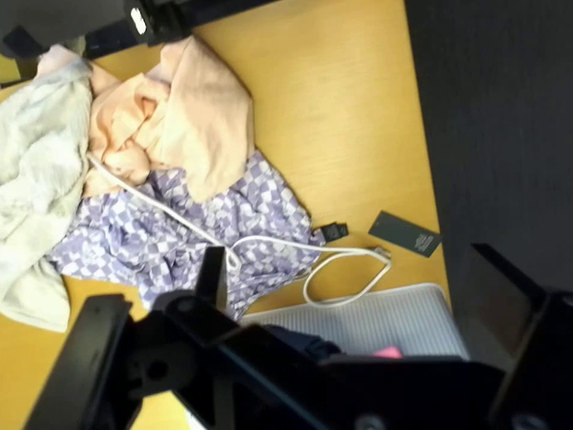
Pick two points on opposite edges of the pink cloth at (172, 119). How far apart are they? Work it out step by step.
Real size ≈ 19.2 cm
Endpoints: (89, 119), (252, 119)
Size in pixels = 252 - 89 = 163 px
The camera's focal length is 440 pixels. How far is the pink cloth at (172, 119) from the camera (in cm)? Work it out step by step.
Distance from the camera = focal length × real size / size in pixels = 440 × 19.2 / 163 = 51.8 cm
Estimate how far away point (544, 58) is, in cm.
118.5
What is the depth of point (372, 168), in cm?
56.7
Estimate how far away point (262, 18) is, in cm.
49.9
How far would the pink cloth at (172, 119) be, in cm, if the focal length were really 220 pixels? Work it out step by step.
Distance from the camera = focal length × real size / size in pixels = 220 × 19.2 / 163 = 25.9 cm
